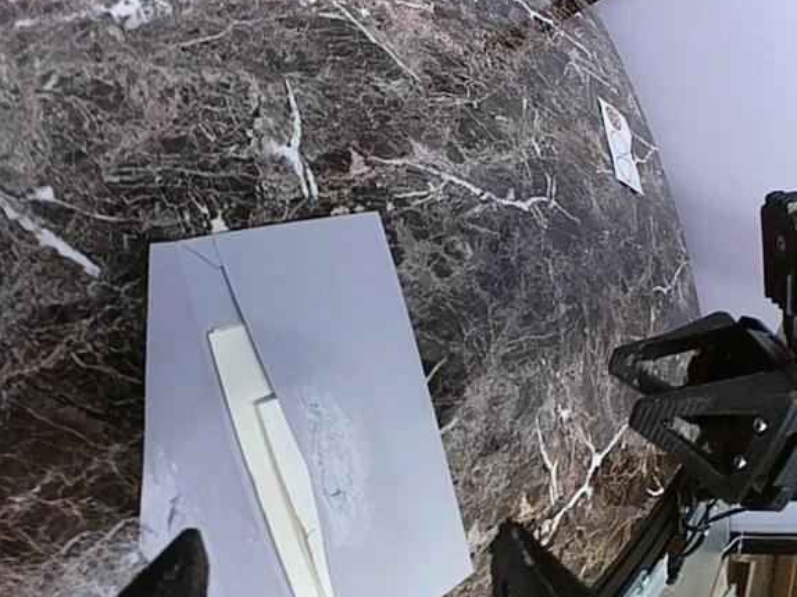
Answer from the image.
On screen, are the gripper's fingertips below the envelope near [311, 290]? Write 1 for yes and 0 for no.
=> 1
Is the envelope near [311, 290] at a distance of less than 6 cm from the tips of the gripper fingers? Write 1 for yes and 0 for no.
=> 0
